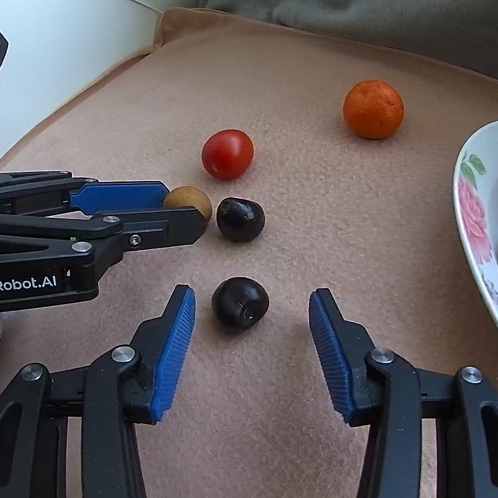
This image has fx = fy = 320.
What gripper opening do I need for the cherry tomato located at (228, 152) (cm)?
Approx. 3.2 centimeters.
